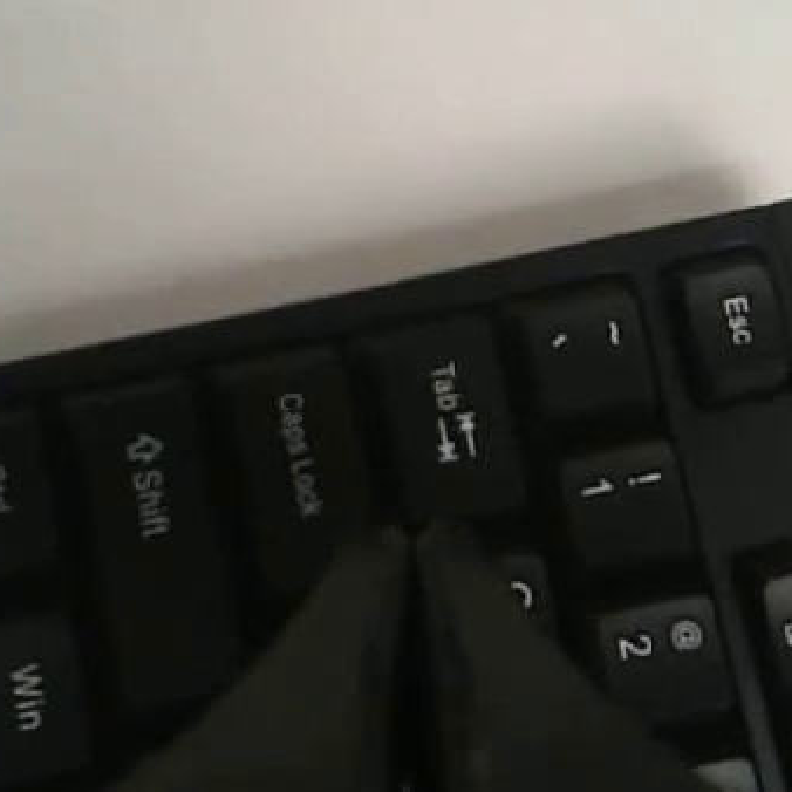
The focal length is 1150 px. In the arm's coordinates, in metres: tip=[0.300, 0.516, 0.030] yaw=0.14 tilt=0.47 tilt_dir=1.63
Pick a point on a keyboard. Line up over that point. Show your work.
Keyboard: at (661, 415)
Going straight down, the gripper lands at: (390, 624)
Error right in the picture ≈ 0.032 m
Error up in the picture ≈ 0.028 m
Picture right, in the arm's axes = (cos(yaw), sin(yaw)) = (cos(0.14), sin(0.14)) = (0.990, 0.140)
Picture up, in the arm's axes = (-sin(yaw), cos(yaw)) = (-0.140, 0.990)
Move = error right × picture right + error up × picture up = 0.032 × (0.990, 0.140) + 0.028 × (-0.140, 0.990) = (0.028, 0.032) m
New position = tip + move = (0.300, 0.516) + (0.028, 0.032) = (0.328, 0.548) m
Distance to move = √(0.028² + 0.032²) = 0.043 m
Already lined up (within 0.02 m)? 0.043 ≥ 0.02, so no
